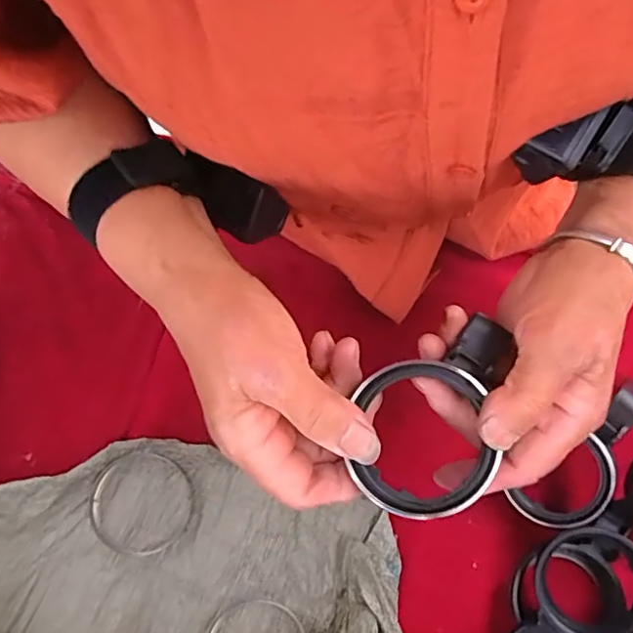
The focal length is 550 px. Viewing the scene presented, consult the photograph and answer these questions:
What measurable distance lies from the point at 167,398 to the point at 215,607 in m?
0.159

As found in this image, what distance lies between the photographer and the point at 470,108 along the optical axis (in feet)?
0.728

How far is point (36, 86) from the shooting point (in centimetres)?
25.5

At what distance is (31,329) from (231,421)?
302 mm

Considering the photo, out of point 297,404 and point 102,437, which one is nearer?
point 297,404

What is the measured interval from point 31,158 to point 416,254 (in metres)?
0.246

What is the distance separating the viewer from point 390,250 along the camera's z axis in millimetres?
400

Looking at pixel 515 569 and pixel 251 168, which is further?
pixel 515 569

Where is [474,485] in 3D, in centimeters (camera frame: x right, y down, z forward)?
(7.0, 7.5, 24.0)

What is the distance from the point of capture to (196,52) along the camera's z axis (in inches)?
8.35

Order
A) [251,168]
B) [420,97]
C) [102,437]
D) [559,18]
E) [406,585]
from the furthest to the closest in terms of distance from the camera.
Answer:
[102,437]
[406,585]
[251,168]
[420,97]
[559,18]

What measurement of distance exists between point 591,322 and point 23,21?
0.288 meters

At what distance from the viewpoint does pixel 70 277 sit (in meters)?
0.472

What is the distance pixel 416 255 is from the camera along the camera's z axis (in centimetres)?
40.3

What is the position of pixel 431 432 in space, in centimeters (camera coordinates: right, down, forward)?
(8.5, 8.6, 40.2)

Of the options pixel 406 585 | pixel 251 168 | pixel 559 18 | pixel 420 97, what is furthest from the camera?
pixel 406 585

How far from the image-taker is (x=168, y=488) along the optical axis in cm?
41.2

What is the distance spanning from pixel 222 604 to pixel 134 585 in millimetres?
65

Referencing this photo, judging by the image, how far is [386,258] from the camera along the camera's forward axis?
1.323 ft

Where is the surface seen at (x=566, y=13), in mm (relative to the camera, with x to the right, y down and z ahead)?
(87, -105, 196)

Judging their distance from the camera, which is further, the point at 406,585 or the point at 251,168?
the point at 406,585

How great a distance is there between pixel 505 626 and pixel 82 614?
0.295m

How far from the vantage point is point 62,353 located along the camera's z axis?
1.486ft
